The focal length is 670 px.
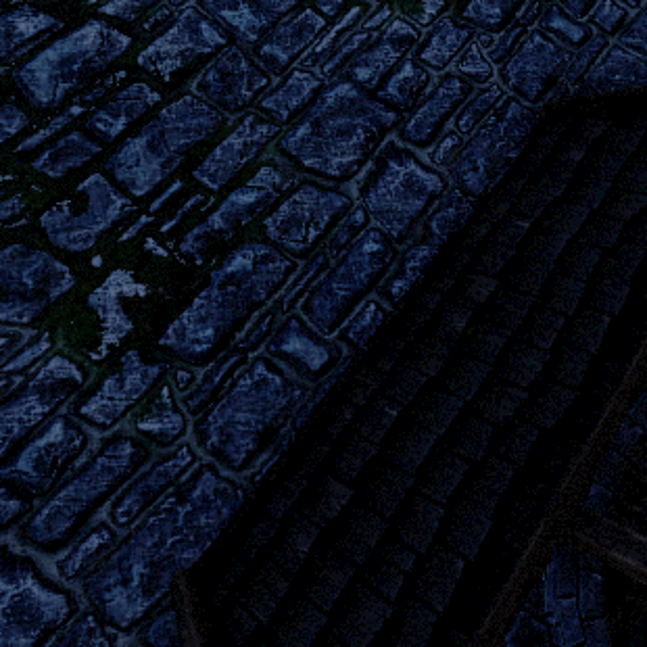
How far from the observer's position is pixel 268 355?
417 centimetres

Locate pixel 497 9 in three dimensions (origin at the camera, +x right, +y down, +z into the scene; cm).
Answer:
(140, -251, 538)

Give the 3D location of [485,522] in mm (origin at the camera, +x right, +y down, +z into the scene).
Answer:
(820, 1009, 3325)

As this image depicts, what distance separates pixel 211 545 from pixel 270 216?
6.97 feet

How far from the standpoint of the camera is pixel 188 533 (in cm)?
376

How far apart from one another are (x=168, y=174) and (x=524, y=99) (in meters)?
2.75

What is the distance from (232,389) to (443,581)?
166cm

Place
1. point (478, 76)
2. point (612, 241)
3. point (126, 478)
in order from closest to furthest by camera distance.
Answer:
point (126, 478) → point (612, 241) → point (478, 76)

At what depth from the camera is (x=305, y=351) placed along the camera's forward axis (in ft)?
13.8

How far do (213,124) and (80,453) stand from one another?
2.37m

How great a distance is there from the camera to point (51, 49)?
470 cm

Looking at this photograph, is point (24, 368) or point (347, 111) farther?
point (347, 111)

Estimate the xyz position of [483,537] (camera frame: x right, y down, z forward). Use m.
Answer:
(0.80, 1.07, 3.28)

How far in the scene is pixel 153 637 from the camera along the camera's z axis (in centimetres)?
356

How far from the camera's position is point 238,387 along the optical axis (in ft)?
13.4

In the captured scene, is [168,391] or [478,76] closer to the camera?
[168,391]

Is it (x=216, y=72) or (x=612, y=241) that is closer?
(x=612, y=241)

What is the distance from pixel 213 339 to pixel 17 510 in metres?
1.44

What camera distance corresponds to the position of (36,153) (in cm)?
442

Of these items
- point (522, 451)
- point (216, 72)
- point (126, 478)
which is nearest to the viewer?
point (522, 451)

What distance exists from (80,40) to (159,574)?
361 centimetres

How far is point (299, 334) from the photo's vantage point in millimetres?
4240

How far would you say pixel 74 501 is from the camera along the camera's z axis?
3.74 m
